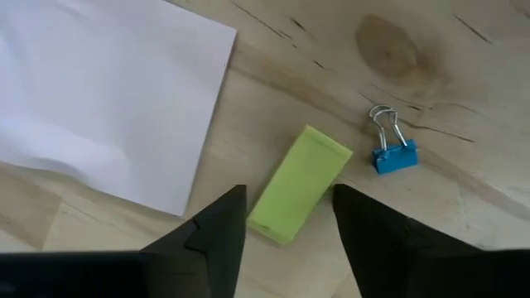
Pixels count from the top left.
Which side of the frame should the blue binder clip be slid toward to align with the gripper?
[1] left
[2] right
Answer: [1]
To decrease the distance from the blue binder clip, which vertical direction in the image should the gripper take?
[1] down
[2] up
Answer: [2]
